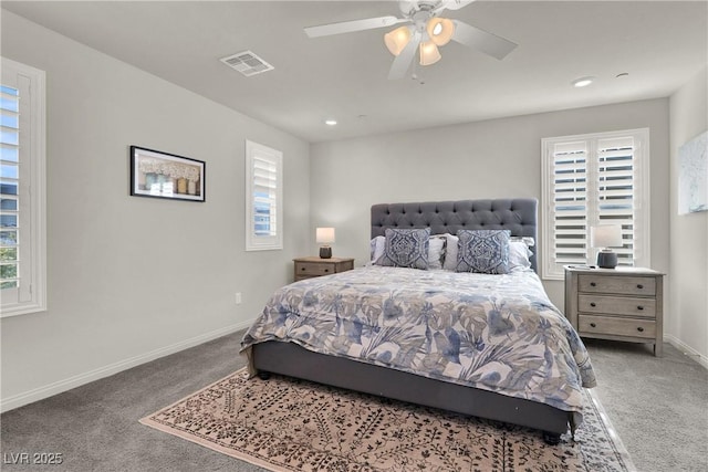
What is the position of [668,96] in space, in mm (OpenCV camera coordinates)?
(3348, -1483, 3580)

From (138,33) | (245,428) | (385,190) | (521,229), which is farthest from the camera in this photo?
(385,190)

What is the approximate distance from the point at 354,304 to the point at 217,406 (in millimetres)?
1134

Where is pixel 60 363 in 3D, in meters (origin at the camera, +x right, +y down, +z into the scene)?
(-2.14, 0.93, 2.46)

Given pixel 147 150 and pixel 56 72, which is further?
pixel 147 150

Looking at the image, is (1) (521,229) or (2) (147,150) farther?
(1) (521,229)

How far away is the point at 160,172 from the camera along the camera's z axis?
3.18m

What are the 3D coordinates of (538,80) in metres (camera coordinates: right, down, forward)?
(1.74, -1.48, 3.19)

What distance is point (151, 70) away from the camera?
2.99 meters

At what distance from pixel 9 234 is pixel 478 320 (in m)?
3.03

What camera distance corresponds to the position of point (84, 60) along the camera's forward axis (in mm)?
2598

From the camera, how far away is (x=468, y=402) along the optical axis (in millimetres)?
1976

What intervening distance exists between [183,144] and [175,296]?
1.53 meters

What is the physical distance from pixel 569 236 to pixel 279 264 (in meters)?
3.70

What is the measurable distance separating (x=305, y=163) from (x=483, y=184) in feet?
8.87

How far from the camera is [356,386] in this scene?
2297mm

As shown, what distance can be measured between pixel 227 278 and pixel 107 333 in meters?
1.32

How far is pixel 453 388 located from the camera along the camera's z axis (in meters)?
2.01

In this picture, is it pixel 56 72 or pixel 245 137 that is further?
pixel 245 137

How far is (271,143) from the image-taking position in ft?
15.2

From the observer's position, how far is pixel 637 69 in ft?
9.69

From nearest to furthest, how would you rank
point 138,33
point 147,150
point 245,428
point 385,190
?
point 245,428 < point 138,33 < point 147,150 < point 385,190

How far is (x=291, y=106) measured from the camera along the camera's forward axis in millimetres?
3854
